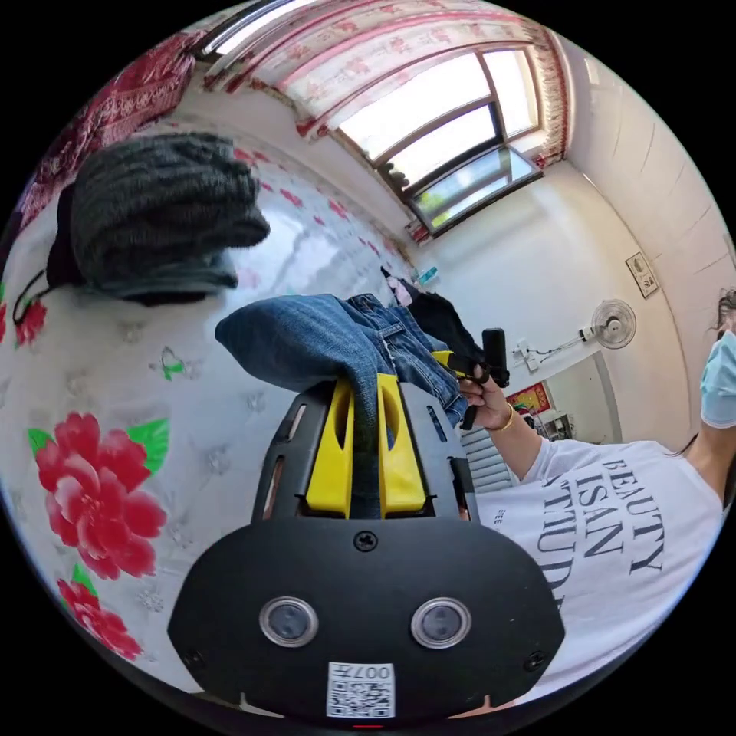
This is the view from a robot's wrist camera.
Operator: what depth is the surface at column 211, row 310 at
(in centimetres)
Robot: ~34.6 centimetres
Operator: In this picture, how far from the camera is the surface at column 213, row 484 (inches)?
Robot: ~9.1 inches
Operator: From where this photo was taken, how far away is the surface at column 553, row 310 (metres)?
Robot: ~1.620 metres
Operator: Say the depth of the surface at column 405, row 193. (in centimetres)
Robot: ~184.0 centimetres
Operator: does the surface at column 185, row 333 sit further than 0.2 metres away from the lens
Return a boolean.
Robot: true
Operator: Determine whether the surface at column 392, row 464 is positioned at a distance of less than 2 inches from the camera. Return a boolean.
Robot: false
